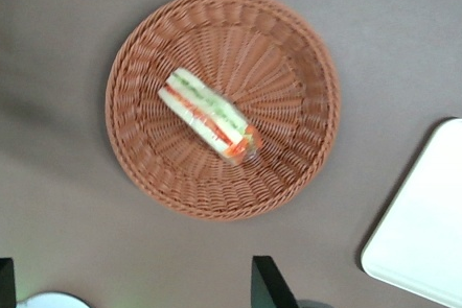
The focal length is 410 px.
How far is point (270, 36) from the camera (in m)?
0.52
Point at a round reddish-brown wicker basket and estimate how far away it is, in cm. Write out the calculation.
Pixel: (251, 49)
Endpoints: (106, 105), (339, 105)
Size in pixels = 339 - 106 = 233 px
True size ≈ 29.1 cm
Depth = focal length · true size / size in pixels = 410 · 29.1 / 233 = 51.2 cm
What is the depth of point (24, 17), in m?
0.54
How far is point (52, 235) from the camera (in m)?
0.62
